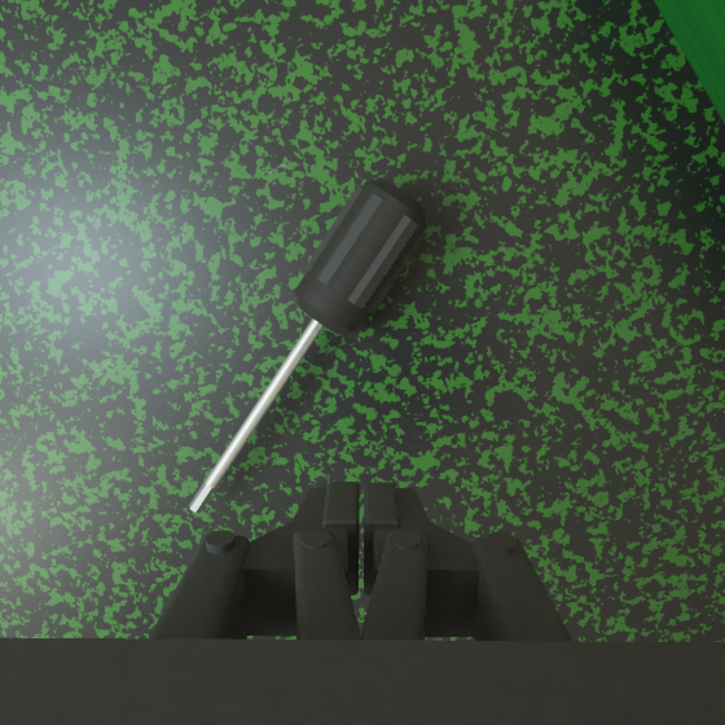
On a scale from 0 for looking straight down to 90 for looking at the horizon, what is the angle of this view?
9 deg
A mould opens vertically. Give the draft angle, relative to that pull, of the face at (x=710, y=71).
0 deg
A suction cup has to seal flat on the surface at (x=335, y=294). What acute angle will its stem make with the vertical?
4 deg
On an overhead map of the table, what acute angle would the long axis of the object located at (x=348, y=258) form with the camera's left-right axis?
56 deg
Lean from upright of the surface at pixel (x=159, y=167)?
90 deg
